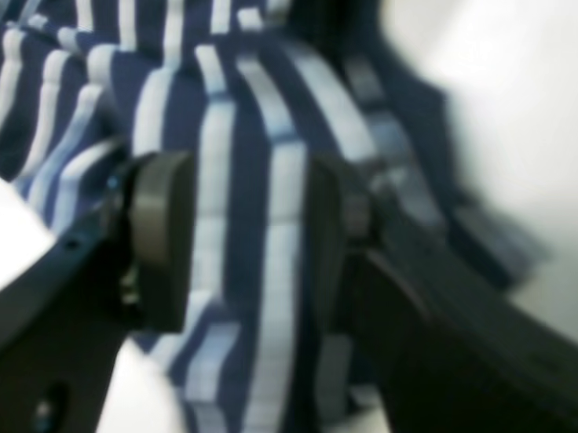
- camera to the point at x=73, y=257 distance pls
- Around 3.0 in.
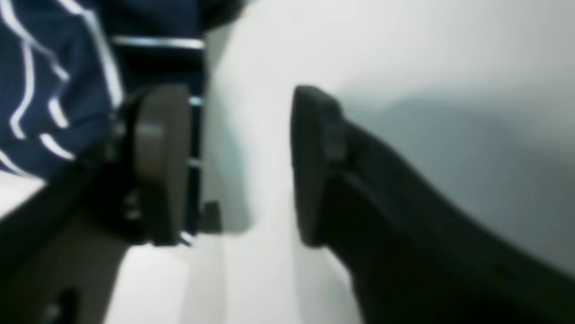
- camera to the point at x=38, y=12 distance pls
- Around 6.0 in.
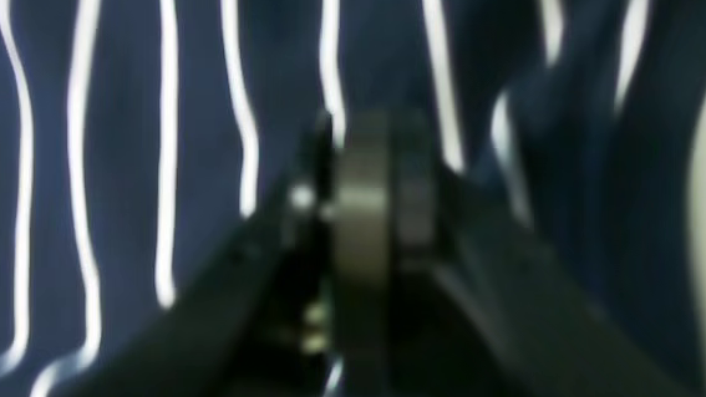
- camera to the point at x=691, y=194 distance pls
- Around 5.8 in.
